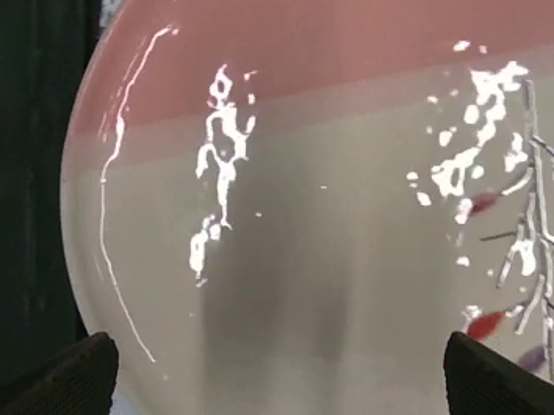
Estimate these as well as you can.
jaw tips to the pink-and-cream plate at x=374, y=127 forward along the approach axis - 84 millimetres.
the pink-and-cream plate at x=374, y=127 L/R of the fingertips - Right.
